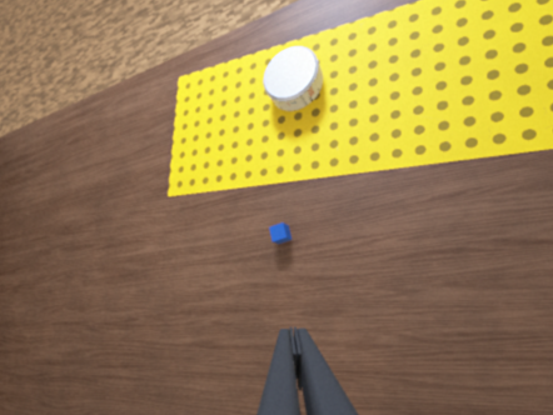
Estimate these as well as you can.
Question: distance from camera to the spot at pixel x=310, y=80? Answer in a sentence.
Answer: The camera sees the spot at pixel x=310, y=80 at a depth of 46.7cm.

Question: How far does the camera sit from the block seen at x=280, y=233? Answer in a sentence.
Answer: The block seen at x=280, y=233 sits 43.9cm from the camera.

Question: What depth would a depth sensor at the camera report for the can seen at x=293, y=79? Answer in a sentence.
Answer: The distance from the camera to the can seen at x=293, y=79 is 47.8cm.

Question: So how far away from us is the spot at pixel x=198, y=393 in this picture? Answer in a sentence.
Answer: The spot at pixel x=198, y=393 appears at a camera distance of 44.9cm.

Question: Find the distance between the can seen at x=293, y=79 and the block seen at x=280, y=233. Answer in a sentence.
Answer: The vector from the can seen at x=293, y=79 to the block seen at x=280, y=233 has a length of 22.1cm.

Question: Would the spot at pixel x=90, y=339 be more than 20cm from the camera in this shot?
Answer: Yes

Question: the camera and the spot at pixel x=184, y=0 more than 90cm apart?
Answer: Yes

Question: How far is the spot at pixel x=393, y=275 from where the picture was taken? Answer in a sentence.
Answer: The spot at pixel x=393, y=275 appears at a camera distance of 38.7cm.

